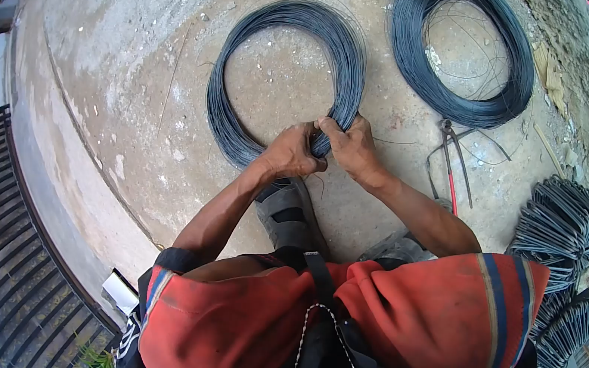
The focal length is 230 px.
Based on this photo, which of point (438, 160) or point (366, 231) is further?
point (366, 231)

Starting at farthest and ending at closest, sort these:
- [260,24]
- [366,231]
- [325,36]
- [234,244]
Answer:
[234,244] > [366,231] > [260,24] > [325,36]

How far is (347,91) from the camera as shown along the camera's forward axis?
29.9 cm

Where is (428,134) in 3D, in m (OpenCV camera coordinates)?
(0.255, -0.094, 0.381)

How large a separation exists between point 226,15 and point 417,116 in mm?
435

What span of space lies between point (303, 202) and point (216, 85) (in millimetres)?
293

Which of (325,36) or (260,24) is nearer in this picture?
(325,36)

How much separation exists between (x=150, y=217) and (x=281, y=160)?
0.555 metres

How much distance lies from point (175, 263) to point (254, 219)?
295mm

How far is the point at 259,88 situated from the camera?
0.420 m

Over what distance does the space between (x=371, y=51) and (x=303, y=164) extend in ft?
0.816

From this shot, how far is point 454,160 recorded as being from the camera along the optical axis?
38.1cm

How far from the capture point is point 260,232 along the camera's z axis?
1.757 ft

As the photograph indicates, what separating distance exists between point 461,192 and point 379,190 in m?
0.260

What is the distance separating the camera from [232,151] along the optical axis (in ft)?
1.370

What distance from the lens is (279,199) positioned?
17.05 inches

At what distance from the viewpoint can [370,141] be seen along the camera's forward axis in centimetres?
30.0

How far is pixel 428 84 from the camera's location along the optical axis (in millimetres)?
325

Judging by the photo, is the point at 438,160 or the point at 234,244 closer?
the point at 438,160

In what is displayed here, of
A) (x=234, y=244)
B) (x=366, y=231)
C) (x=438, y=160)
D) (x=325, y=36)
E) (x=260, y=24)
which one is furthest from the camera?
(x=234, y=244)

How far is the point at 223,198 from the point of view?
31.1cm

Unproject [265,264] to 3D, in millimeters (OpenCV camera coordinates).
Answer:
(-35, 97, 265)

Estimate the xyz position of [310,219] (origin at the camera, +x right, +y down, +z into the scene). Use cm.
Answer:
(3.2, 7.3, 47.3)
